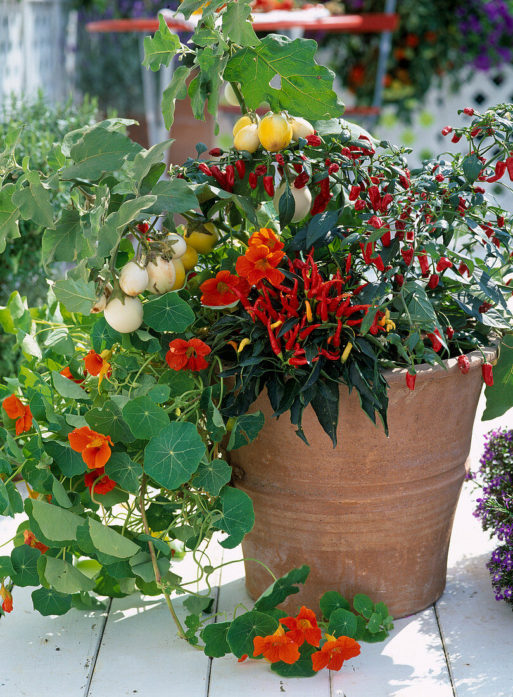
Give me a length estimate for the red-orange nasturtium flower at (223, 289). Measure in m.
Estimated 0.06 metres.
What does the terracotta pot at (365, 493) measure across, in m?
About 0.47 metres across.
open gripper how much for the round green leaf at (173, 454), in m?
Looks like 0.09 metres.
